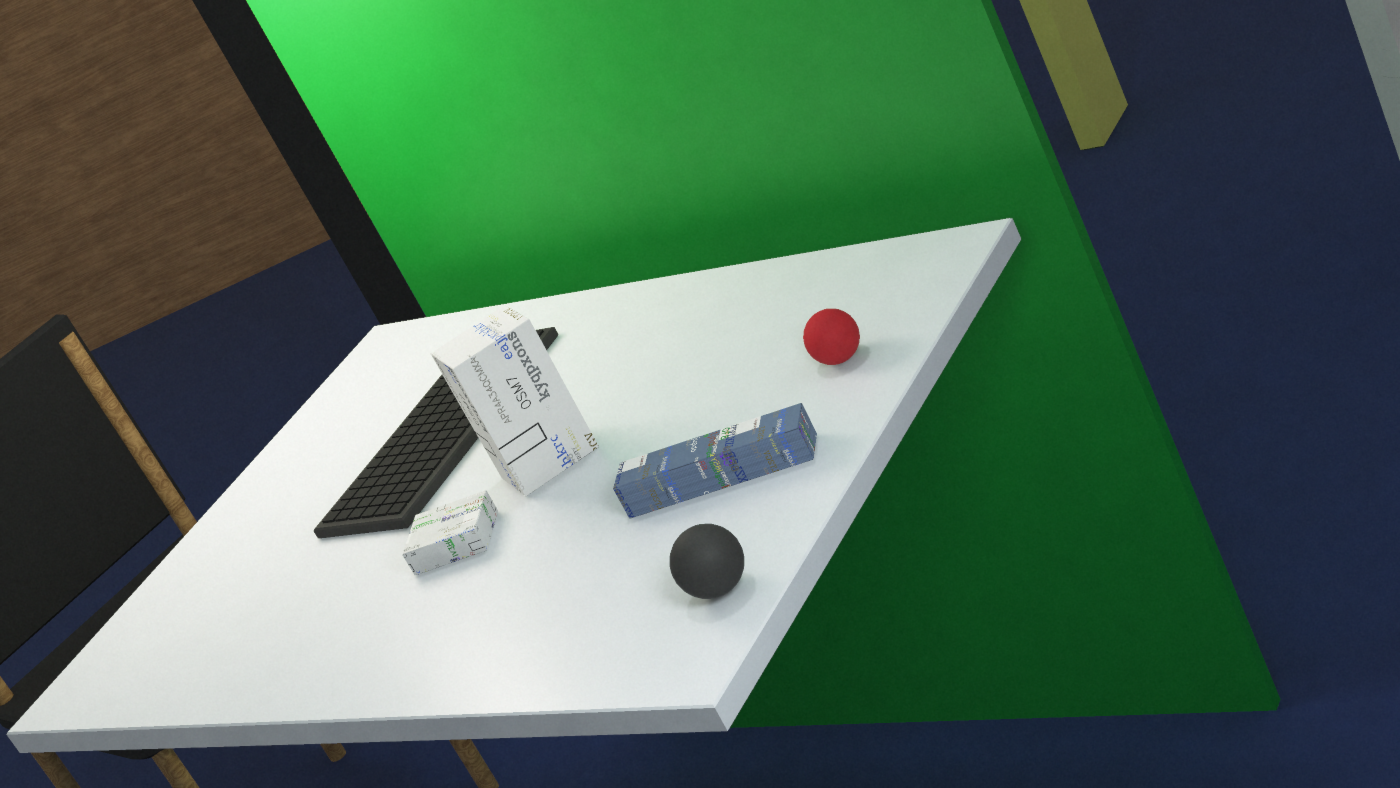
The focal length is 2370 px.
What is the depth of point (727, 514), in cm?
221.9
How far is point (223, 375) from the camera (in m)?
5.42
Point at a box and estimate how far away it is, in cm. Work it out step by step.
Location: (716, 460)
Endpoints: (616, 492), (814, 428)
Span in pixels = sqrt((814 - 616)^2 + (492 - 428)^2) = 208 px
Actual span: about 20.2 cm
Depth = focal length * actual span / span in pixels = 2370 * 20.2 / 208 = 230.2 cm
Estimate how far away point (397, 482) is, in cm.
255.2
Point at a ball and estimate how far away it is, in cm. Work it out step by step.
Location: (831, 336)
Endpoints: (803, 336), (859, 336)
Span in pixels = 859 - 803 = 56 px
Actual span: about 5.5 cm
Depth = focal length * actual span / span in pixels = 2370 * 5.5 / 56 = 232.8 cm
